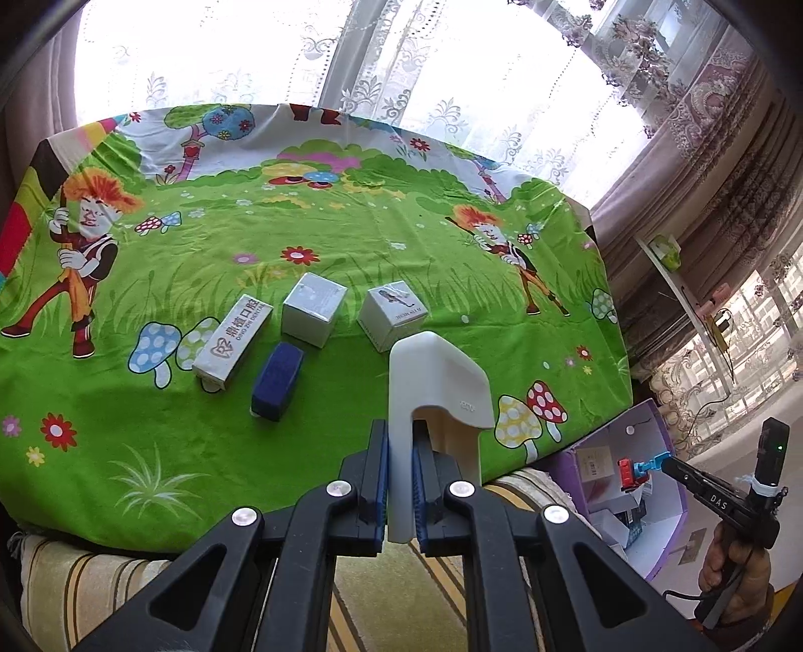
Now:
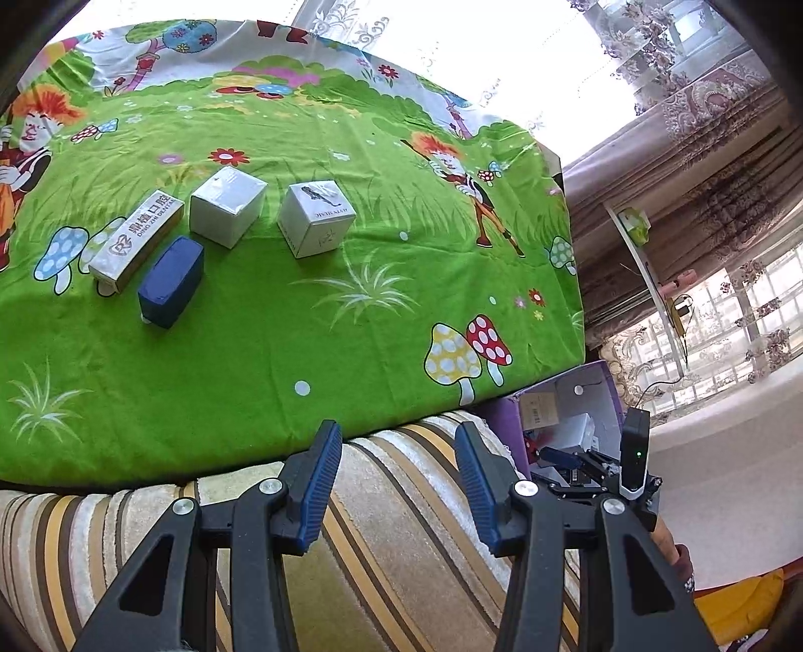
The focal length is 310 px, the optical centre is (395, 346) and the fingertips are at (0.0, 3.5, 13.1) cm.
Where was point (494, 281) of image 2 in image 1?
[546, 347]
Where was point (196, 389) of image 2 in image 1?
[310, 474]
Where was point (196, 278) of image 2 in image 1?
[298, 377]
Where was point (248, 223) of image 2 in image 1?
[333, 324]
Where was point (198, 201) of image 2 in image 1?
[291, 310]
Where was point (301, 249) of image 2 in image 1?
[383, 345]
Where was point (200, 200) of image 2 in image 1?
[293, 309]
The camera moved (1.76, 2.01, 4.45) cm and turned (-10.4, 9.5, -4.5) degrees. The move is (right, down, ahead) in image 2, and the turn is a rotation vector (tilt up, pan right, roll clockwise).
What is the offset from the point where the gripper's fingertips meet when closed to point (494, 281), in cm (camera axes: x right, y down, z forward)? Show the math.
Match in image 1: (546, 347)
Lens distortion: too large to triangulate
Depth by eye: about 34.5 cm
Right of the camera: about 11.5 cm
Down from the camera: about -7.6 cm
From the fingertips = (right, down, depth) - fingertips = (11.5, -7.6, 34.5) - (0.0, 3.5, 13.1) = (11.5, -11.1, 21.4) cm
Between the fingers? no
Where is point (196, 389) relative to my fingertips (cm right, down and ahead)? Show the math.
Match in image 1: (310, 474)
Lens distortion: too large to triangulate
Depth by eye: about 15.2 cm
Right of the camera: about -11.6 cm
Down from the camera: about 2.5 cm
From the fingertips = (right, down, depth) - fingertips = (-11.6, 2.5, 15.2) - (0.0, 3.5, 13.1) = (-11.6, -1.0, 2.1) cm
Between the fingers? no
